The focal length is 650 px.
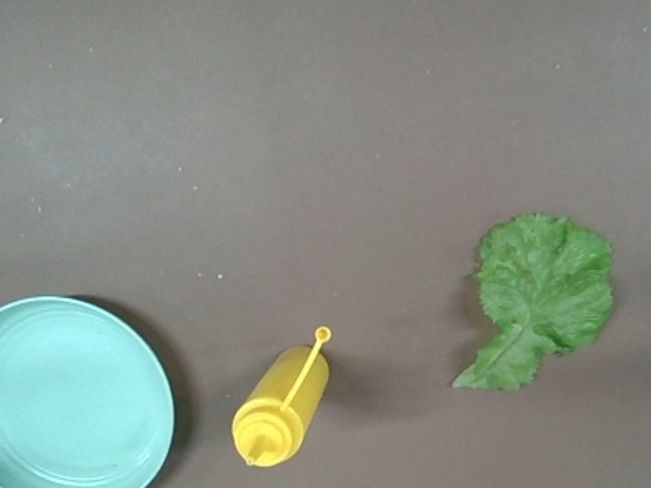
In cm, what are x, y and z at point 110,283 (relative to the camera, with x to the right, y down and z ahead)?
(-18.5, 3.6, 57.9)

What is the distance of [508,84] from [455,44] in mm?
53

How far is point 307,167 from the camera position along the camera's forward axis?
544 millimetres

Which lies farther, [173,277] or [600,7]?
[173,277]

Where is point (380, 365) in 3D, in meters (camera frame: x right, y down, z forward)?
(0.048, 0.106, 0.553)

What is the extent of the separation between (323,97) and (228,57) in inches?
3.27

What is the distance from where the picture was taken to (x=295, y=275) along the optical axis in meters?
0.555

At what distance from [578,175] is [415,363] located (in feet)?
0.684

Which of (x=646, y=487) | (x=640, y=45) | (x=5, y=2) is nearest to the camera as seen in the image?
(x=640, y=45)

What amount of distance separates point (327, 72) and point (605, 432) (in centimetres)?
38.7

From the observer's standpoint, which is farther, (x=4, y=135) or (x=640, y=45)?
(x=4, y=135)

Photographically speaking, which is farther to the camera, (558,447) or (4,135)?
(4,135)

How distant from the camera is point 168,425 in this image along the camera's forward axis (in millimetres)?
564

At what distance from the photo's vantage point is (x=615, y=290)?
0.518 metres

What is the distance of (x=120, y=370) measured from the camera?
57.9 cm

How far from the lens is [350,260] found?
54.7 centimetres

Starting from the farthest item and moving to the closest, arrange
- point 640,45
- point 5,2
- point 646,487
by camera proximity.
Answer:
point 5,2, point 646,487, point 640,45

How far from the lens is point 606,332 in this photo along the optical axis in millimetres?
523

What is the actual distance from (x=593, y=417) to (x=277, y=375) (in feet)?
0.915

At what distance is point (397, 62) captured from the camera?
525 millimetres

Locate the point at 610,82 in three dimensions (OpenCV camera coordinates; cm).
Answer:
(22.7, -12.9, 50.3)

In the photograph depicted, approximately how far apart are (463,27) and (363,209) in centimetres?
16.5

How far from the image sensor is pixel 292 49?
0.536m
